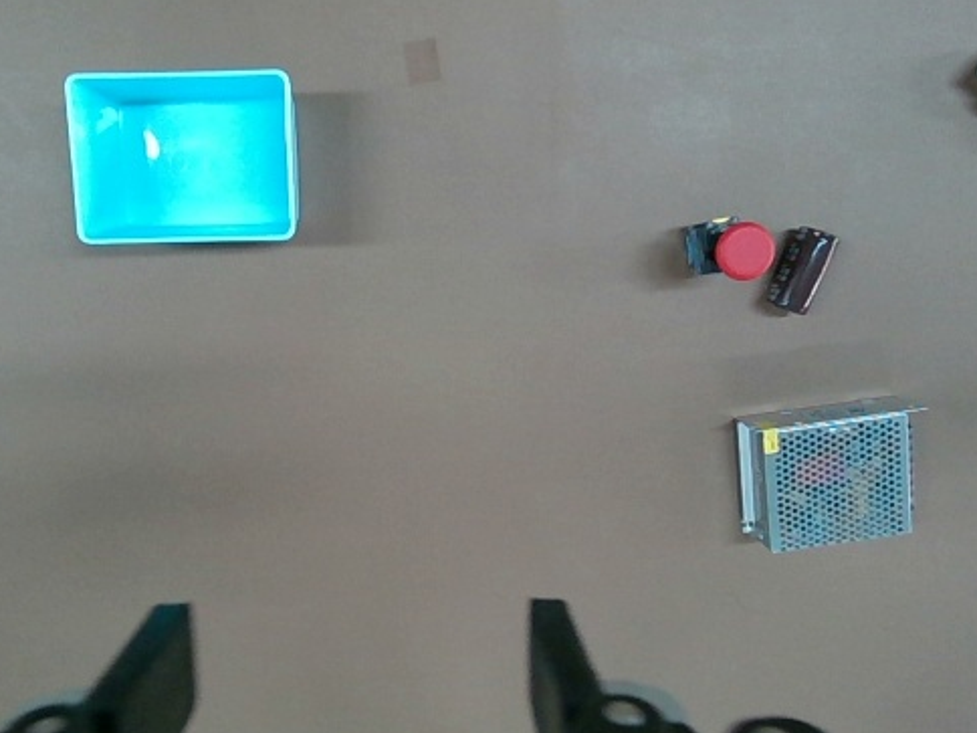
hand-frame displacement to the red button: 228 mm right; 91 mm up; 358 mm forward
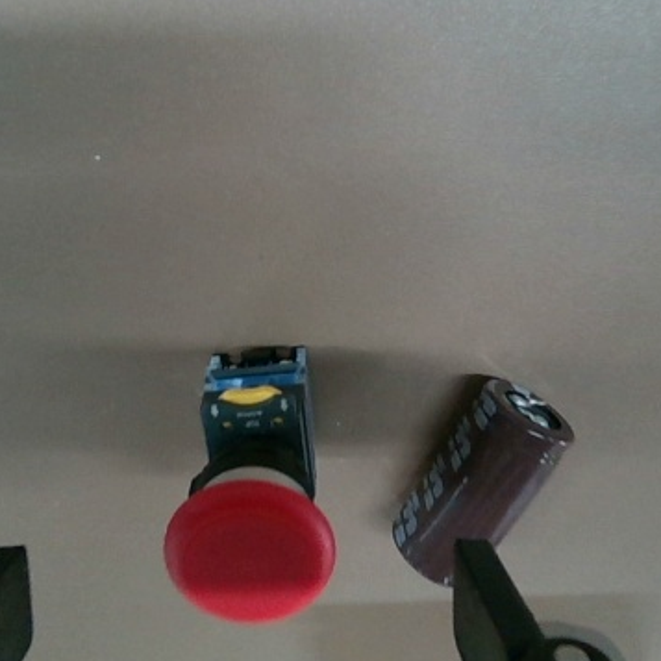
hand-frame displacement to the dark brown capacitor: 73 mm right; 15 mm up; 43 mm forward
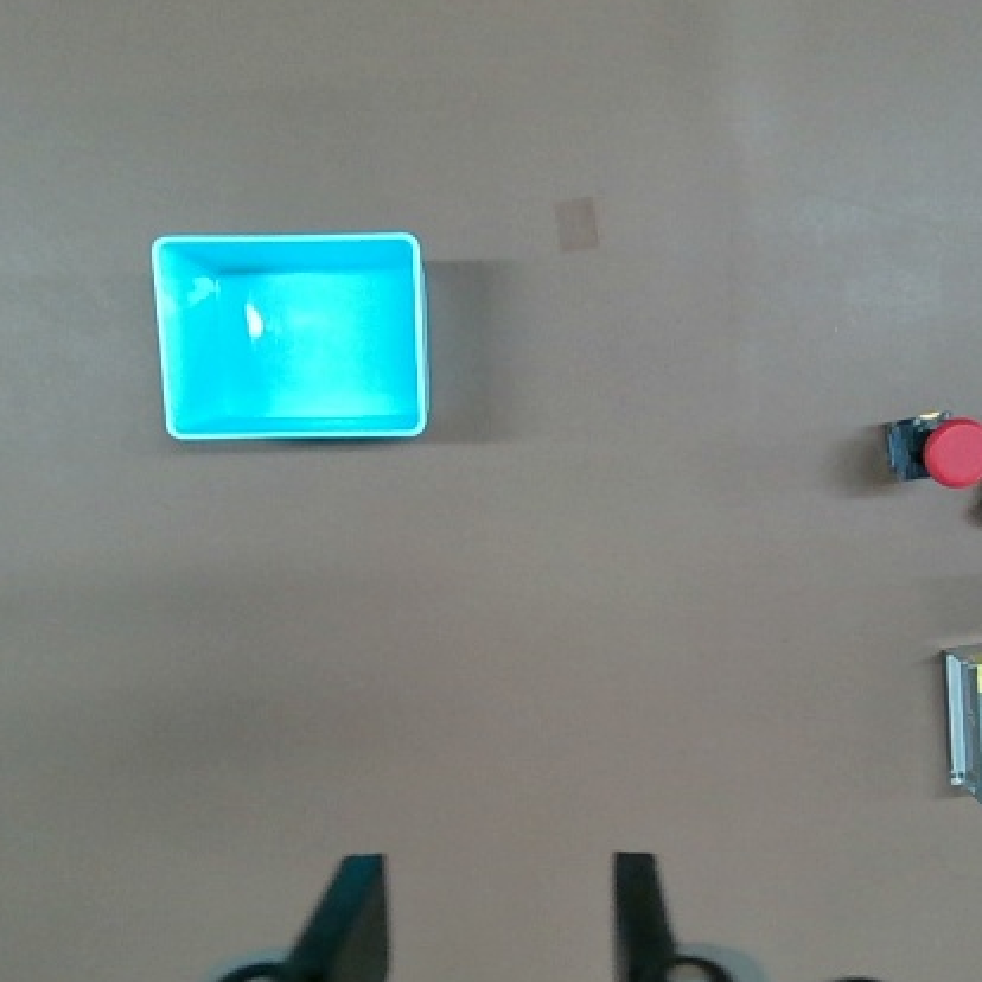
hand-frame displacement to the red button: 232 mm right; 91 mm up; 353 mm forward
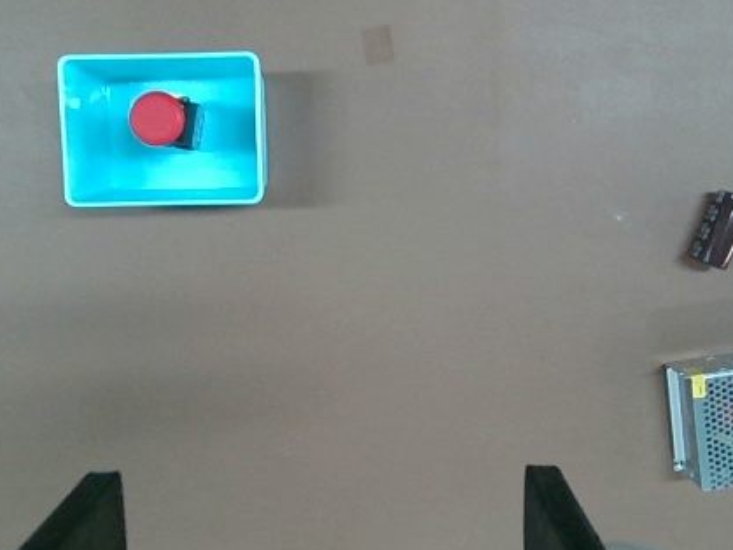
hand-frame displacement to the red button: 138 mm left; 110 mm up; 317 mm forward
